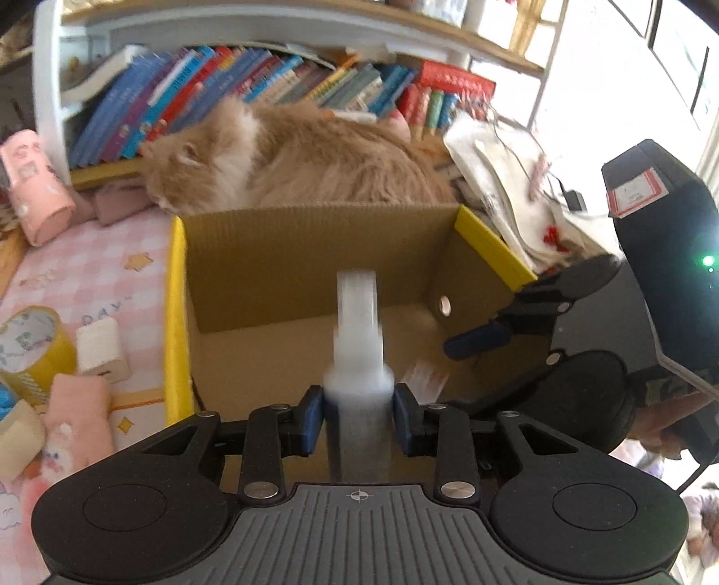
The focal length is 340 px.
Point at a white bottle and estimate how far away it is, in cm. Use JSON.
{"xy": [358, 382], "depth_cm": 12.4}
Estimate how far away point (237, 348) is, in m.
0.270
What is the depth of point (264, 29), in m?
0.482
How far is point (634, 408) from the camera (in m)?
0.089
